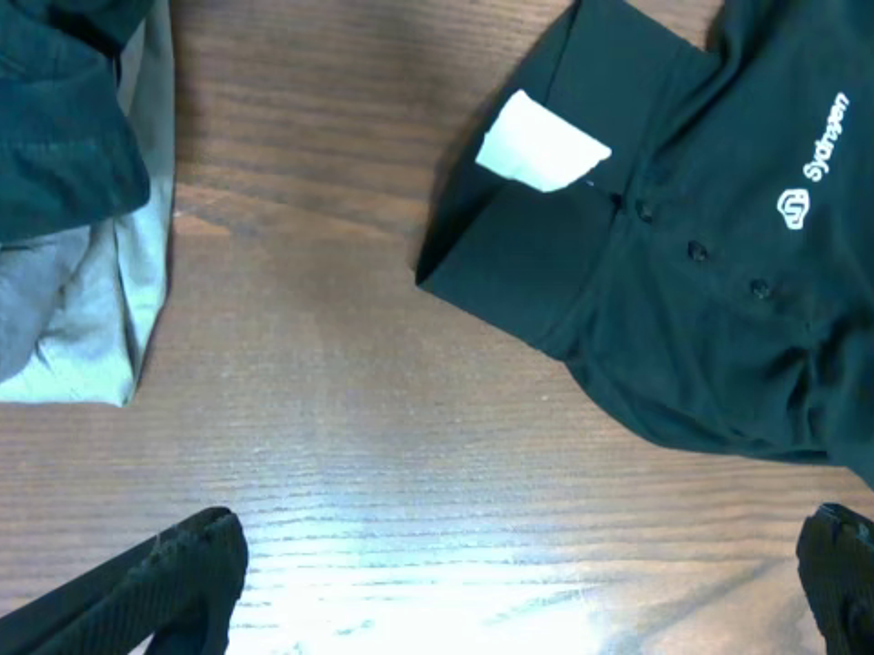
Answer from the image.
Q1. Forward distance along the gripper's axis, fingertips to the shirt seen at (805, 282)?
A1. 25.2 cm forward.

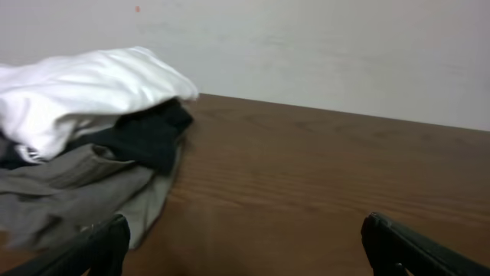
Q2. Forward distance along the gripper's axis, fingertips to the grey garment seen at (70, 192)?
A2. 10.2 cm forward.

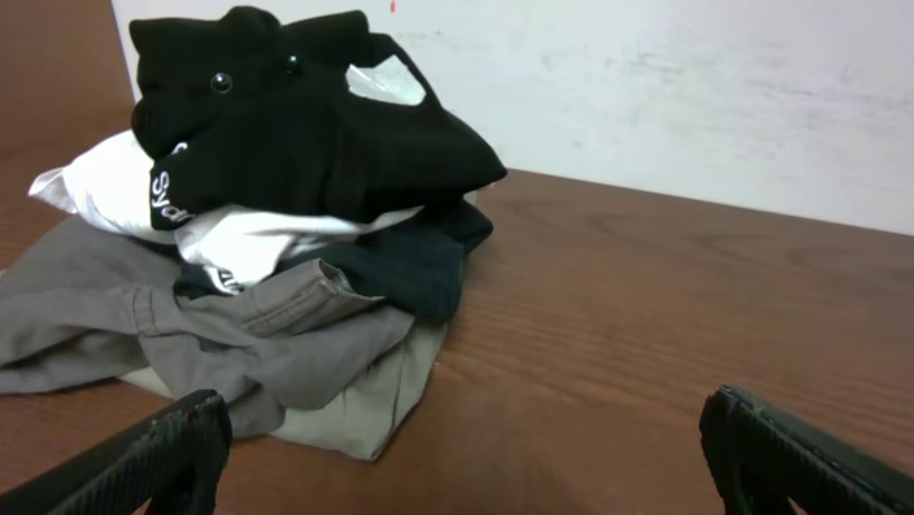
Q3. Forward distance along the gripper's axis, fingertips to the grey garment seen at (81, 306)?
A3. 13.3 cm forward.

